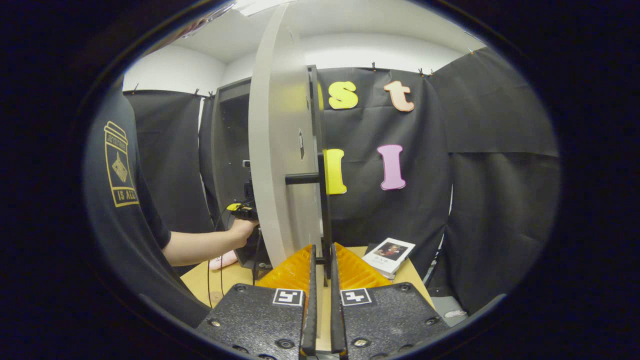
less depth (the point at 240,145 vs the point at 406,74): the point at 240,145
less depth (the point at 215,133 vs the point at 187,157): the point at 215,133
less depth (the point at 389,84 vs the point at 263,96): the point at 263,96
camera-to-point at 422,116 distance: 30.0 inches
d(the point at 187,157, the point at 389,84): 48.6 inches
